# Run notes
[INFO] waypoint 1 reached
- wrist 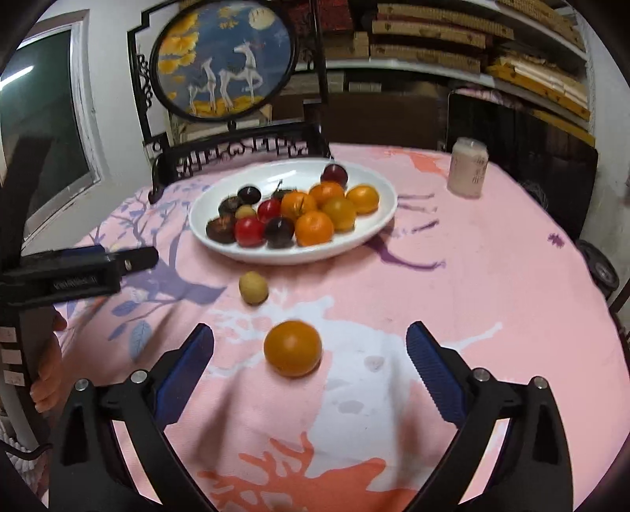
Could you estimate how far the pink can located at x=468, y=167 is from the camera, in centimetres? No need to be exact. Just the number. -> 30
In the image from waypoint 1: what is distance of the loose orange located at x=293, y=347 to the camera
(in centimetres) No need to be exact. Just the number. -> 14
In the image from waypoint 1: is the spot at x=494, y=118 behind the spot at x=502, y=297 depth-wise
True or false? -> True.
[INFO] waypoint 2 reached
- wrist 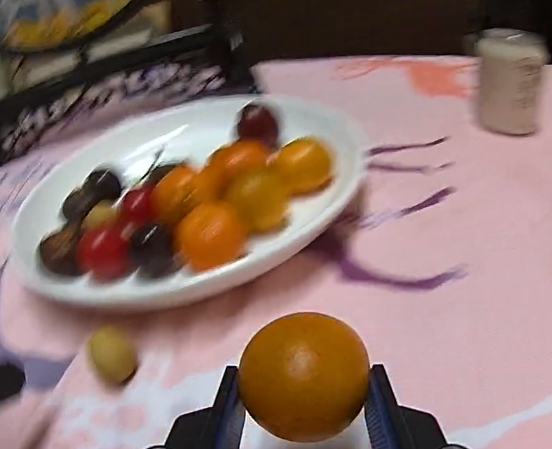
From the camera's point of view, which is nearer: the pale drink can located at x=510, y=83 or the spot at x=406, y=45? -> pale drink can located at x=510, y=83
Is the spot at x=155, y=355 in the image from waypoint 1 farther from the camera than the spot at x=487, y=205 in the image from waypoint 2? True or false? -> False.
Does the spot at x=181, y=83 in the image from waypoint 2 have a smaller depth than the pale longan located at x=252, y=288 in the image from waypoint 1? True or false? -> False.
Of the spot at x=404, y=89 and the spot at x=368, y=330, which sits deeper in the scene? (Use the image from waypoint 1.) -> spot at x=404, y=89
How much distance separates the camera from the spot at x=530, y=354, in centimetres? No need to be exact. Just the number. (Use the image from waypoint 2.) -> 16
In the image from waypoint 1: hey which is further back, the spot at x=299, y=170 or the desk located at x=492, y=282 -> spot at x=299, y=170
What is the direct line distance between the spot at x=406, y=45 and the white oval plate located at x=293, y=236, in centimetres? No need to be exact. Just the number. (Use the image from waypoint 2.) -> 100
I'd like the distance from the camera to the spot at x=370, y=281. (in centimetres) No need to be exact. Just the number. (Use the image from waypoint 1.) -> 21
